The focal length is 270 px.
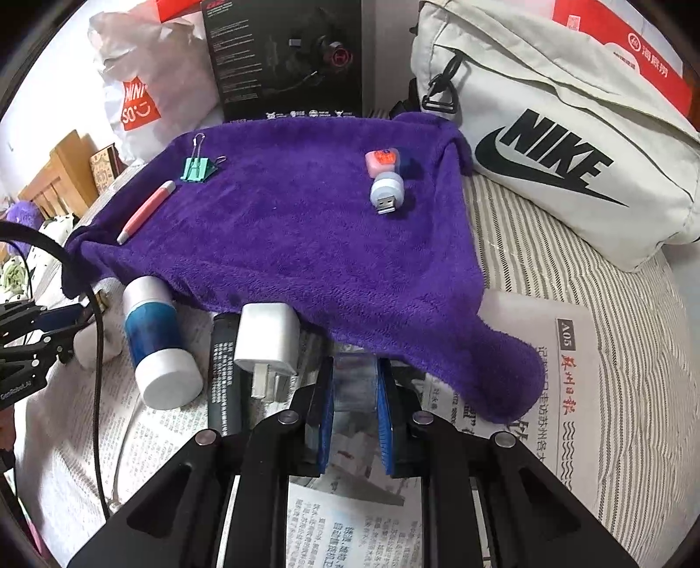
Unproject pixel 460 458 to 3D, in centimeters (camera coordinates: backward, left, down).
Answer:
(-5.9, -2.8, 4.3)

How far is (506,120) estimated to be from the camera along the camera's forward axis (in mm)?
158

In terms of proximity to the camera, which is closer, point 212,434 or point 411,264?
point 212,434

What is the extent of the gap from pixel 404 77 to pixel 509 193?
9.66 inches

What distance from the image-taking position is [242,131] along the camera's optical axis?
245mm

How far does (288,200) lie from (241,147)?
135 mm

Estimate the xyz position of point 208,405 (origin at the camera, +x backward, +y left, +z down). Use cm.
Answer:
(-10.9, 7.2, 5.2)

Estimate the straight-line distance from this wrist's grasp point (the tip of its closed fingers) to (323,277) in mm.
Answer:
59

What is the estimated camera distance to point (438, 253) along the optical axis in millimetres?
145

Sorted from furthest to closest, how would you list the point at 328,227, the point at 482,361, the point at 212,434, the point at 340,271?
the point at 328,227, the point at 340,271, the point at 482,361, the point at 212,434

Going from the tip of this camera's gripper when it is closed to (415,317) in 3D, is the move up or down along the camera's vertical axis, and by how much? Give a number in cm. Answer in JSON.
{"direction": "up", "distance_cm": 2.9}

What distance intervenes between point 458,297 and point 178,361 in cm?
12.9

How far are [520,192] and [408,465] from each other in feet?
0.798

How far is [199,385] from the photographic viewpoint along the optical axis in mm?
115

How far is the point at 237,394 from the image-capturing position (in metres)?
0.113

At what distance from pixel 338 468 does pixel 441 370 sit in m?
0.066

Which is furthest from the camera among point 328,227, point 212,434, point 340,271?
point 328,227

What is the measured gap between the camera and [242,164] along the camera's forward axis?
0.242m

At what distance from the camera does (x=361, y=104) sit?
0.888 feet

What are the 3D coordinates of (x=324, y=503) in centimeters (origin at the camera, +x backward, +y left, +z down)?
(-9.4, 1.4, 9.2)

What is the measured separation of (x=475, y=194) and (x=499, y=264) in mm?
84

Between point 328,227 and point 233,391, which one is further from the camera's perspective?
point 328,227

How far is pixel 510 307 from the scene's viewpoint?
0.467 ft

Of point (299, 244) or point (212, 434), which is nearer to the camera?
point (212, 434)

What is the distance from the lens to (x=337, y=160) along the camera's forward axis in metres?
0.231

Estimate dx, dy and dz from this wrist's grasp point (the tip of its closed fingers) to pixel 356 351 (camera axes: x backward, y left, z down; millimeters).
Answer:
(-5, 1, -10)

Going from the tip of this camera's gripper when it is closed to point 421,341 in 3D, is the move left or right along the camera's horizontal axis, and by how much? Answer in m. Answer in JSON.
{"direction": "right", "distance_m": 0.026}
